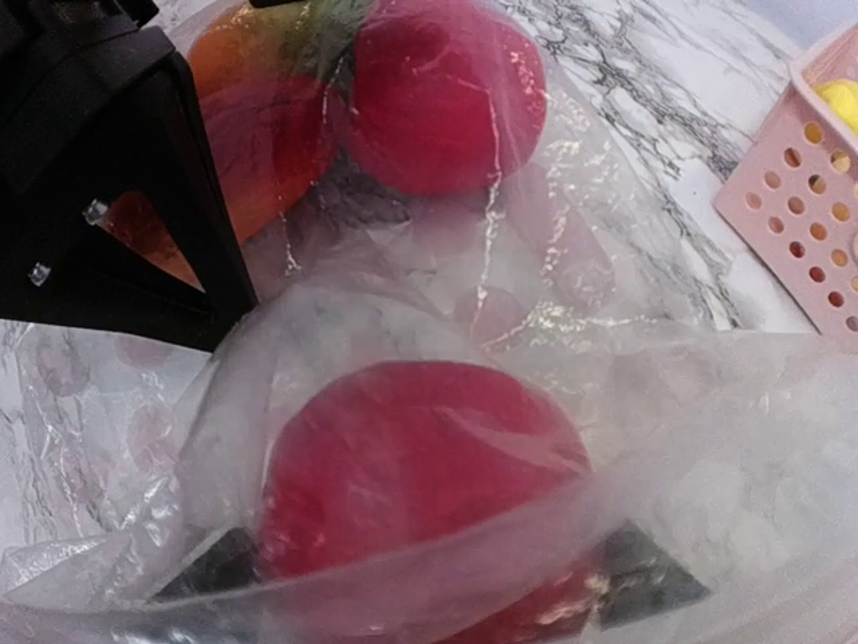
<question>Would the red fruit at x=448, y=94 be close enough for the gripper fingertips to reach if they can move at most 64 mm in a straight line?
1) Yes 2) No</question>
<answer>2</answer>
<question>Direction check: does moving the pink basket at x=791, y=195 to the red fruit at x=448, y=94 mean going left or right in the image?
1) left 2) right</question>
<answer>1</answer>
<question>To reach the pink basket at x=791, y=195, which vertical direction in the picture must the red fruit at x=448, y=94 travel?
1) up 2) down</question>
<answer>2</answer>
